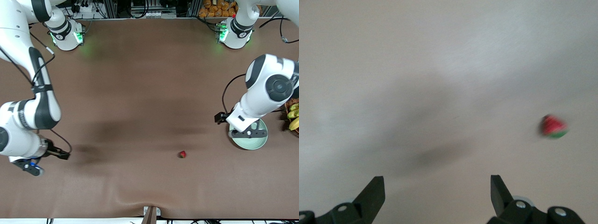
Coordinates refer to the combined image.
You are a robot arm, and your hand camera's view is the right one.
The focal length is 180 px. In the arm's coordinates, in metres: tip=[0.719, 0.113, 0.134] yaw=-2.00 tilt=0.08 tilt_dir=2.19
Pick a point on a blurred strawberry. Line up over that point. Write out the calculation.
Blurred strawberry: pixel (554, 126)
Going straight down, the gripper lands at: (445, 132)
Offset right in the picture ~ 0.176 m
Offset up in the picture ~ 0.011 m
Picture right, in the arm's axes = (cos(yaw), sin(yaw)) = (cos(-2.00), sin(-2.00)) = (-0.416, -0.909)
Picture up, in the arm's axes = (-sin(yaw), cos(yaw)) = (0.909, -0.416)
Move = offset right * picture right + offset up * picture up = 0.176 * (-0.416, -0.909) + 0.011 * (0.909, -0.416) = (-0.063, -0.165) m
Target = tip + move = (0.719, 0.113) + (-0.063, -0.165) = (0.656, -0.052) m
Distance to move = sqrt((-0.063)**2 + (-0.165)**2) = 0.177 m
Lined up to begin with (within 0.02 m)? 0.177 >= 0.02, so no
